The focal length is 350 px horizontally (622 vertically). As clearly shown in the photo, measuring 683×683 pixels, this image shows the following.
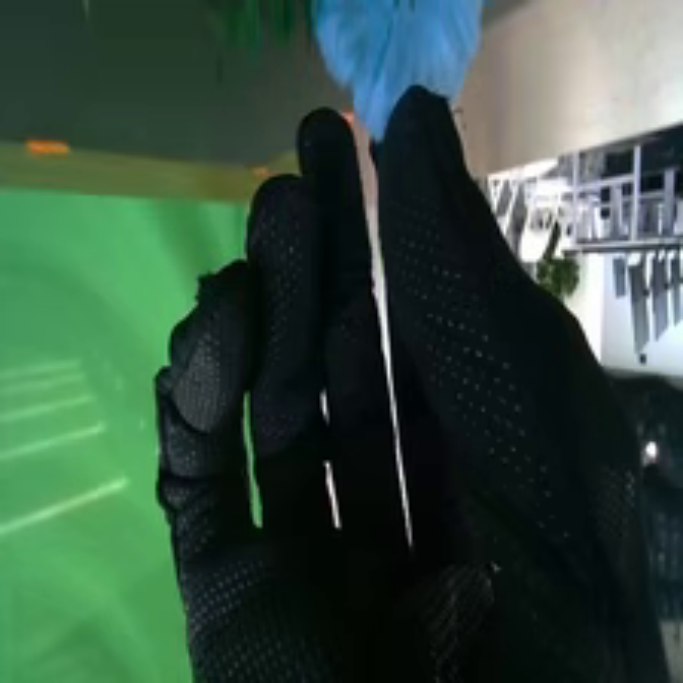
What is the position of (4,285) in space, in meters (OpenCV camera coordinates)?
(-0.887, -0.079, 0.892)

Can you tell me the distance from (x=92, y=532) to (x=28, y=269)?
46.0cm

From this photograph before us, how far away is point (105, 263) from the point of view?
1.02 meters

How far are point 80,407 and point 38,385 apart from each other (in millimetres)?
102

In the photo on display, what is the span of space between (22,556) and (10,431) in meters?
0.20

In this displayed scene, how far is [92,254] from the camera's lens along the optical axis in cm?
100.1

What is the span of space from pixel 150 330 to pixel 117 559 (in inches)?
16.57

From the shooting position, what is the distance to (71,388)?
3.254 feet

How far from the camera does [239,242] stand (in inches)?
50.86

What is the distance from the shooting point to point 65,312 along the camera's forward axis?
3.187 feet

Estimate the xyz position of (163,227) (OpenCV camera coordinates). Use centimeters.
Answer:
(-58.7, -20.4, 110.7)

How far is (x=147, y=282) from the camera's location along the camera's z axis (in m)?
1.09

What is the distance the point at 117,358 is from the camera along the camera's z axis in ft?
3.46

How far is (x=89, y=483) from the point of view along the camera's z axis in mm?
1031
